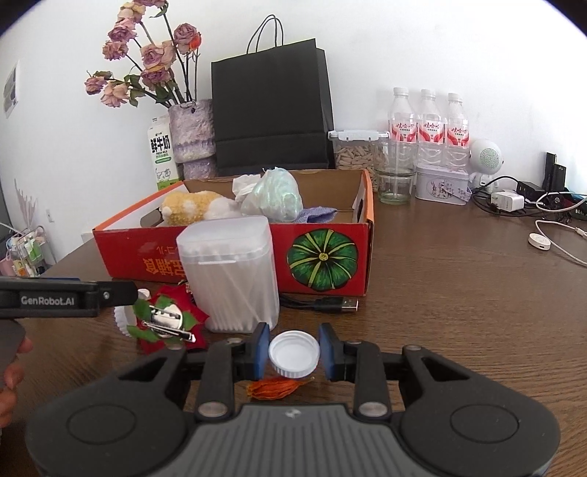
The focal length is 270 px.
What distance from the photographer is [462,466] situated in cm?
3.3

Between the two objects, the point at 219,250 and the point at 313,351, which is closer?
the point at 313,351

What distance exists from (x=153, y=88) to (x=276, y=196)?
591 millimetres

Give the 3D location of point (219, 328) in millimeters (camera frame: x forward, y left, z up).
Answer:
(211, 60, -51)

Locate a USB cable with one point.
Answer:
(330, 304)

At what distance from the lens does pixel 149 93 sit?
1.684ft

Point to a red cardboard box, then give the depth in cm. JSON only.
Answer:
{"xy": [330, 256], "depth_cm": 22.3}

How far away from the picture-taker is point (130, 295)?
0.176m

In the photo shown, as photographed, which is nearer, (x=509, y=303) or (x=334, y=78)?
(x=509, y=303)

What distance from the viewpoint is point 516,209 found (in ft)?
1.306

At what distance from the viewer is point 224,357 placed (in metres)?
0.081

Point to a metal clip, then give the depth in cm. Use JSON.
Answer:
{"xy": [167, 319], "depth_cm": 18.2}

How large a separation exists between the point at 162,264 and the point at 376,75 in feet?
1.904

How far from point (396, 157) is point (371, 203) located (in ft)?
0.937

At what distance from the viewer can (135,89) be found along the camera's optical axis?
1.587 ft

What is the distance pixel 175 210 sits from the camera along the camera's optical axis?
0.346 metres

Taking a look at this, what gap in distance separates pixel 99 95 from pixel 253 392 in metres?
1.134

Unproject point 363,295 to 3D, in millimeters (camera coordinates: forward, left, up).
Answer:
(240, -62, -28)

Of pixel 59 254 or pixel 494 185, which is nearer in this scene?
pixel 494 185

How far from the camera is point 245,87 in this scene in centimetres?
48.6

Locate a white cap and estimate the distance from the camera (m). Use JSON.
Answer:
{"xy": [293, 354], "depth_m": 0.123}

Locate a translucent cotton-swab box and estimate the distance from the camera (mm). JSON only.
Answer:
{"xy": [229, 271], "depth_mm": 180}
